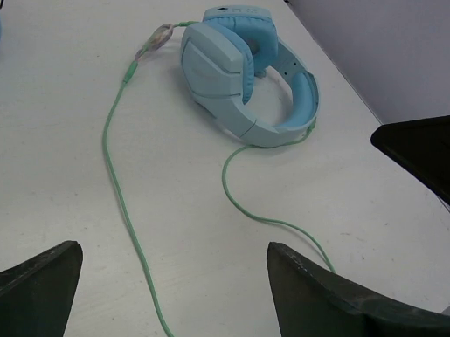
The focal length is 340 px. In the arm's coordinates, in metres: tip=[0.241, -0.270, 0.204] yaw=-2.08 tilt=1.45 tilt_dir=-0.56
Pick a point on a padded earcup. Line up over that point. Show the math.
Padded earcup: pixel (235, 39)
Spot straight below the gripper: (103, 336)
Gap right in the image ≈ 0.097 m
Gap up in the image ≈ 0.328 m
Image right, in the arm's axes = (cos(yaw), sin(yaw)) = (cos(-2.08), sin(-2.08)) = (-0.487, -0.873)
Image up, in the arm's axes = (-sin(yaw), cos(yaw)) = (0.873, -0.487)
Move = gap right × image right + gap up × image up = 0.097 × (-0.487, -0.873) + 0.328 × (0.873, -0.487) = (0.239, -0.244) m
Goal = tip + move = (0.241, -0.270) + (0.239, -0.244) = (0.480, -0.514) m
Distance to move = √(0.239² + (-0.244)²) = 0.342 m
Lined up before moving (within 0.02 m)? 0.342 ≥ 0.02, so no
